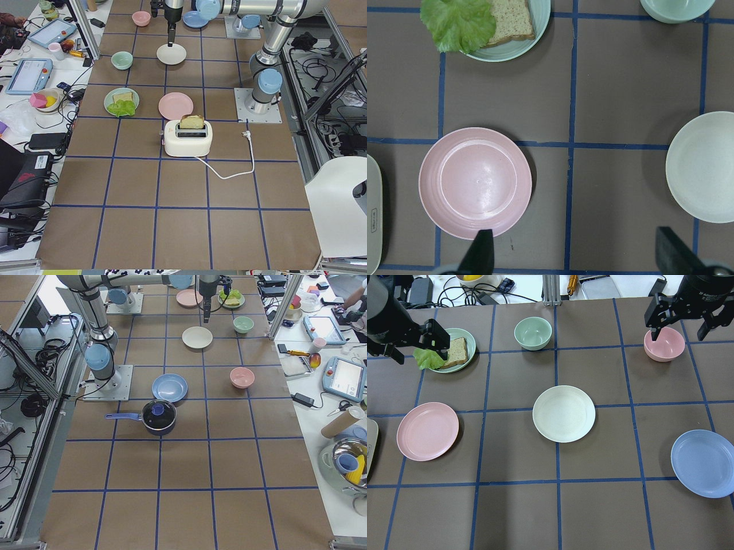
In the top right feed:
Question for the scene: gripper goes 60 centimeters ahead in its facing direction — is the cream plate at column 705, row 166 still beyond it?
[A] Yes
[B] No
B
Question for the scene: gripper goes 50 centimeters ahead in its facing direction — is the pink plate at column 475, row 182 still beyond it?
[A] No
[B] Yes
A
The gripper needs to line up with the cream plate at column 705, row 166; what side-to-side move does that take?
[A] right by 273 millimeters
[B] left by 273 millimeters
A
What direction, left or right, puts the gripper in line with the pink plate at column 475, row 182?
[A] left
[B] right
A
